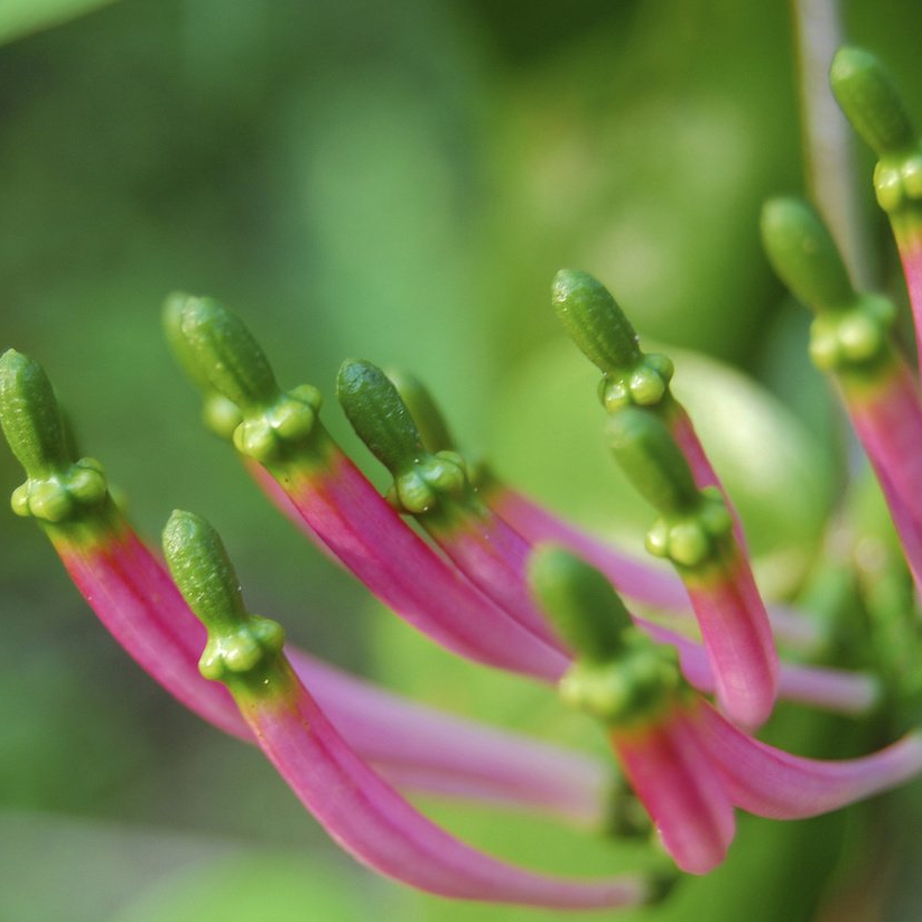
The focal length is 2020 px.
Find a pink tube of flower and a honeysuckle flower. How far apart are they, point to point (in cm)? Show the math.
Pink tube of flower: pixel (182, 638), depth ≈ 11.3 cm
Honeysuckle flower: pixel (338, 761), depth ≈ 10.8 cm
Gap in the image plane ≈ 1.1 cm
Depth gap = 11.3 - 10.8 = 0.5 cm
Distance = √(gap in the image plane² + depth gap²) = √(1.1² + 0.5²) = 1.2 cm
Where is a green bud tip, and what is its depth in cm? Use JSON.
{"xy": [217, 599], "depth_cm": 10.4}
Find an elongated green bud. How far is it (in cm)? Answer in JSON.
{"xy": [601, 642], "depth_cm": 9.1}
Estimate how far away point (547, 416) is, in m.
0.168
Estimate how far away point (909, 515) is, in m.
0.112
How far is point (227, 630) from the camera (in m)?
0.104
